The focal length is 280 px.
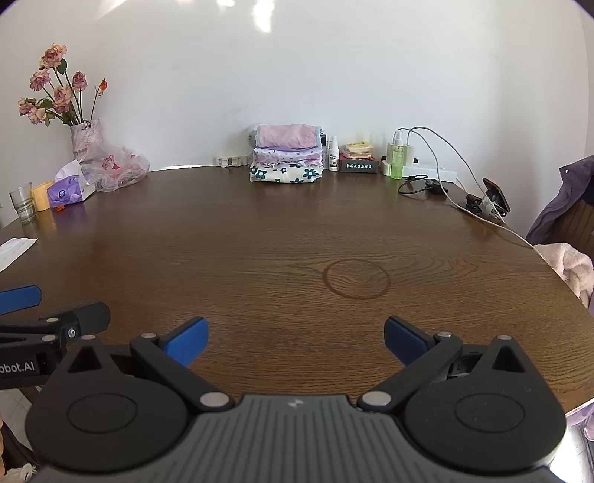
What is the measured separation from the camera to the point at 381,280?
0.30 m

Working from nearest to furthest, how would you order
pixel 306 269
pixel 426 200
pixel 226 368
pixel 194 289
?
pixel 226 368 < pixel 194 289 < pixel 306 269 < pixel 426 200

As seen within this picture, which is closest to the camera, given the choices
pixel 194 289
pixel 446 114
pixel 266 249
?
pixel 194 289

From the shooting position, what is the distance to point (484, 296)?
264mm

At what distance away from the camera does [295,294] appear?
0.923ft

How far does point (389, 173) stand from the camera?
0.69 metres

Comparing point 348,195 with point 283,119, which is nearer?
point 348,195

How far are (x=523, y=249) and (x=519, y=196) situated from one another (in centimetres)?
63.5

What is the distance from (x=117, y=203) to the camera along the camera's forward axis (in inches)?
22.41

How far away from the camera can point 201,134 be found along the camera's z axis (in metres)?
0.80

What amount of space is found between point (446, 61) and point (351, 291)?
795 millimetres

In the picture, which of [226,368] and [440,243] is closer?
[226,368]

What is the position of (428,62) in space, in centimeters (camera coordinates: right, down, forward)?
(38.9, -56.0, 61.3)

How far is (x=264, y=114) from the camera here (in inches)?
29.70

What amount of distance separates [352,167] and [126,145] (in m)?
0.80

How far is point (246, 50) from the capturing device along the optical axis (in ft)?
2.15

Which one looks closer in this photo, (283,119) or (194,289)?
(194,289)

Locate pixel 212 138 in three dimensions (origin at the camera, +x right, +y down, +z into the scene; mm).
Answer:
(-269, -358, 802)

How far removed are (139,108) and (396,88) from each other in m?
0.84

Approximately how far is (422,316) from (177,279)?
271 mm

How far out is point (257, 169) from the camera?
0.64 metres

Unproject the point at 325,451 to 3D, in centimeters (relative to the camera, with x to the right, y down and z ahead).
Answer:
(0.5, 3.6, 4.0)

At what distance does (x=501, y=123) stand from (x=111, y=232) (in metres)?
1.11
